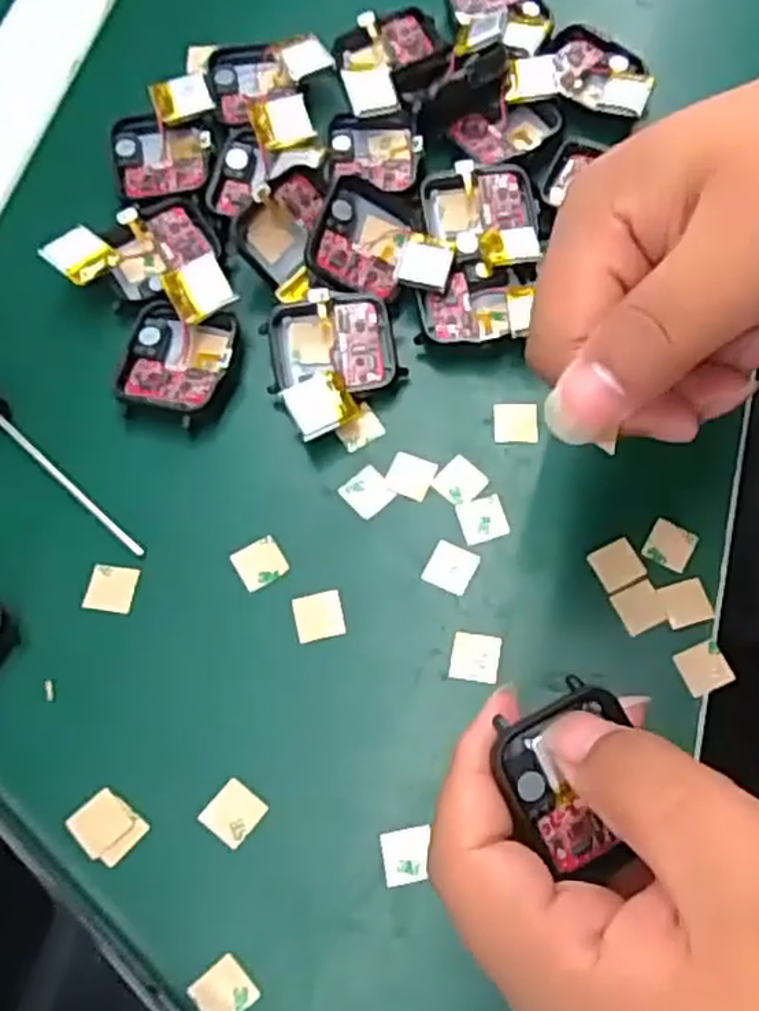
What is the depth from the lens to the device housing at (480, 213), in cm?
32.4
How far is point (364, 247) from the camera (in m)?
0.313
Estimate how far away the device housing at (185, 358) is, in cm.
30.7
